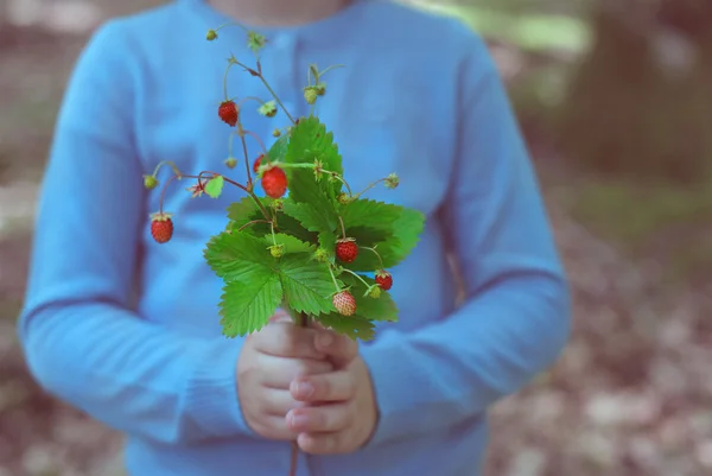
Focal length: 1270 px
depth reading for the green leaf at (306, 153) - 68.7 cm.
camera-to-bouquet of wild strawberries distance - 69.7 cm.
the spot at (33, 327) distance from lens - 95.7 cm.
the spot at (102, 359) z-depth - 91.9 cm.
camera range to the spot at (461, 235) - 101.9 cm.
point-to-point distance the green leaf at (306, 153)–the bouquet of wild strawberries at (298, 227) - 4.1 cm.
